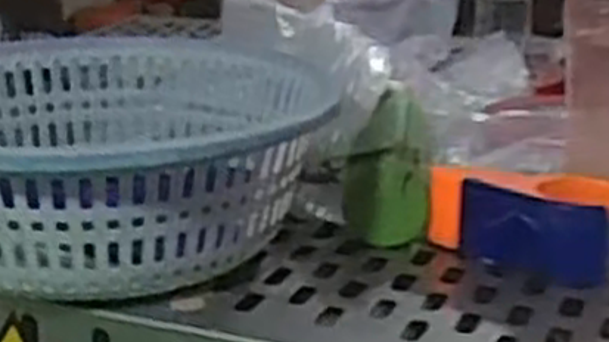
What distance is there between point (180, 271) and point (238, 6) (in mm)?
403

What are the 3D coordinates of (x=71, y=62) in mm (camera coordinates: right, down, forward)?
(-221, -103, 1071)

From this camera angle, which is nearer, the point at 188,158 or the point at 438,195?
the point at 188,158

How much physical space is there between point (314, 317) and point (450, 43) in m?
0.546

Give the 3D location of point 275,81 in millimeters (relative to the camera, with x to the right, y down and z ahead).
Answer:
(-26, -79, 1000)

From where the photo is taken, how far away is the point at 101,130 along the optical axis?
1.096 m

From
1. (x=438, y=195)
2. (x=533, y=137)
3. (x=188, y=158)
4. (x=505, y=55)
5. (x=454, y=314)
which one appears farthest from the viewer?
(x=505, y=55)

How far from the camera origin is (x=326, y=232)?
95.7cm

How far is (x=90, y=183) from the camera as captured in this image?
2.394 feet

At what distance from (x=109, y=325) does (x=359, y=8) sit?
503 millimetres

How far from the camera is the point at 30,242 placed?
766mm

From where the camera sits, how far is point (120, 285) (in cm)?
79.0

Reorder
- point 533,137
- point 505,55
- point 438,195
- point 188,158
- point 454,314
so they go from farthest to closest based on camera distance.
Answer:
1. point 505,55
2. point 533,137
3. point 438,195
4. point 454,314
5. point 188,158

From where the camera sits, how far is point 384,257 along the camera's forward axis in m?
0.911

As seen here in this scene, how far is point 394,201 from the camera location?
928 mm

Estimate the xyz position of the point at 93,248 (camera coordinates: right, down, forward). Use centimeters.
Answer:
(-14.3, 5.2, 76.7)

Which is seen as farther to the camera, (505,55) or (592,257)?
(505,55)

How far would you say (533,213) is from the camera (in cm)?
85.0

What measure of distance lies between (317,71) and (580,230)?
0.264 metres

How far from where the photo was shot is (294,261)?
89.7 cm

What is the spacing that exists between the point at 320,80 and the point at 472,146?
14.8 centimetres

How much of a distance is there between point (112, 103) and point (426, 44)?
1.208 ft
